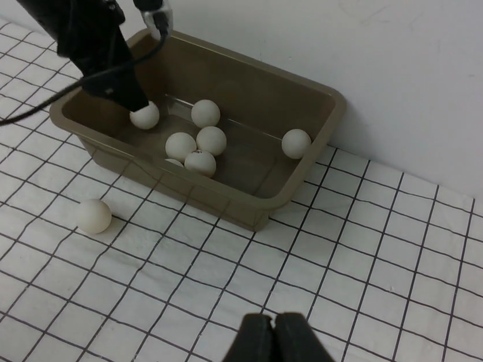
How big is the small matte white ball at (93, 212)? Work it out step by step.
Real span ≈ 3.9 cm
Edges: (93, 199), (93, 233)
Apparent span = 233 - 199 = 34 px
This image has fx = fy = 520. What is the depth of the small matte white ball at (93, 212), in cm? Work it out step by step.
Depth = focal length × real span / apparent span = 520 × 3.9 / 34 = 59.6 cm
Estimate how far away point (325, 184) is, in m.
0.686
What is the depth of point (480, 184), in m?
0.671
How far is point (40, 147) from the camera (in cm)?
69.2
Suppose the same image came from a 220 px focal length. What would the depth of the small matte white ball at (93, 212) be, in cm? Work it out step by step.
Depth = focal length × real span / apparent span = 220 × 3.9 / 34 = 25.2 cm
